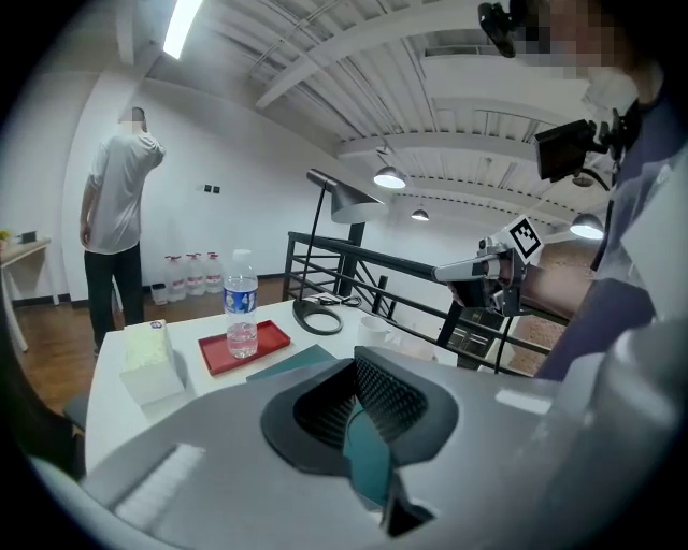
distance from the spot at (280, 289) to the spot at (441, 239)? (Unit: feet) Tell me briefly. Roughly 14.2 feet in a straight line.
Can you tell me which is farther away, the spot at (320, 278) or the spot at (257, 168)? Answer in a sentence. My answer is the spot at (320, 278).
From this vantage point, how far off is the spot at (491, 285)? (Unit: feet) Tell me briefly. 0.7 feet or so.
